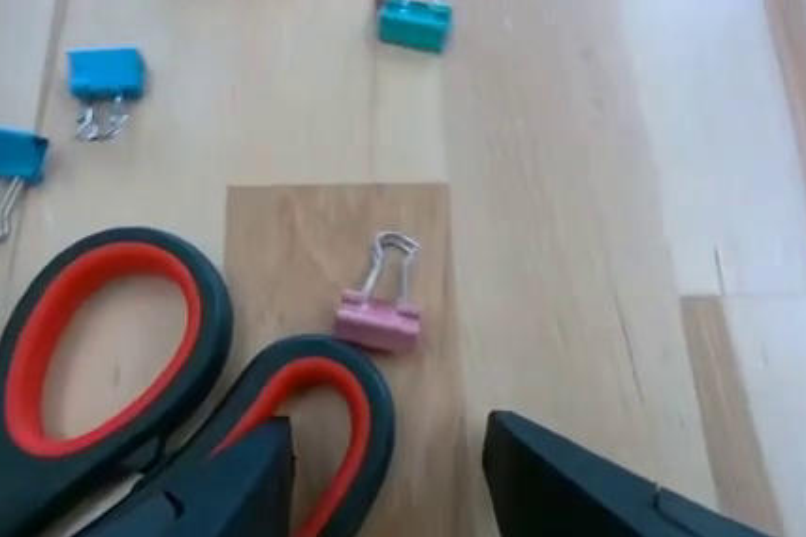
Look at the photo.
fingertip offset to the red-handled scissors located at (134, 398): 4.8 centimetres to the left; 0.5 centimetres up; 0.8 centimetres forward
